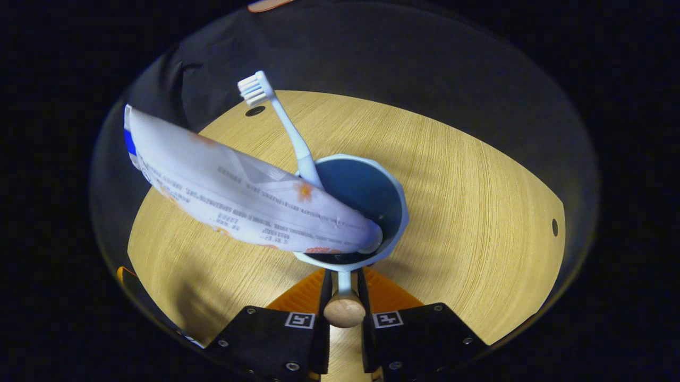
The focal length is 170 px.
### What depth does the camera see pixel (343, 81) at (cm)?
Looks like 29.2 cm.

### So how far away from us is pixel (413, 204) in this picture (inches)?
8.2 in or so.

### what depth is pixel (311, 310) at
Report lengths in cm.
Close to 7.0 cm.

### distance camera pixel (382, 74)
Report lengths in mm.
Roughly 236 mm from the viewpoint.

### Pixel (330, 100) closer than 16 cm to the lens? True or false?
false

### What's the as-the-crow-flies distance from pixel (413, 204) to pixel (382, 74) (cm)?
Approximately 27.6 cm.

